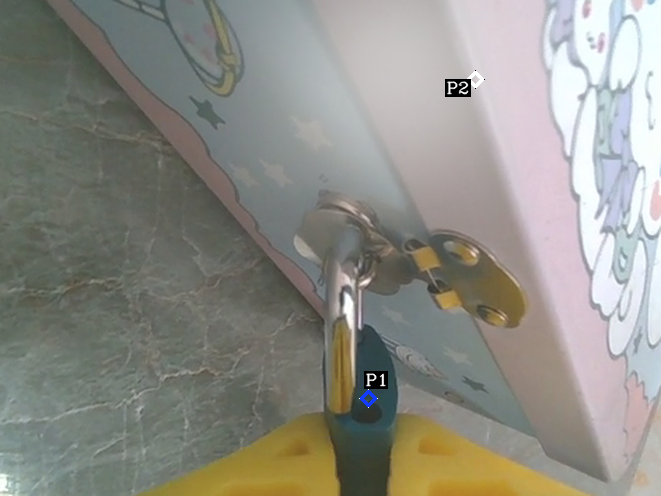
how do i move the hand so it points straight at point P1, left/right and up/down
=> 1 millimetre right, 17 millimetres up
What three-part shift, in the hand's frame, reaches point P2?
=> 11 millimetres right, 63 millimetres up, 13 millimetres back
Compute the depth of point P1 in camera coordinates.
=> 81 millimetres
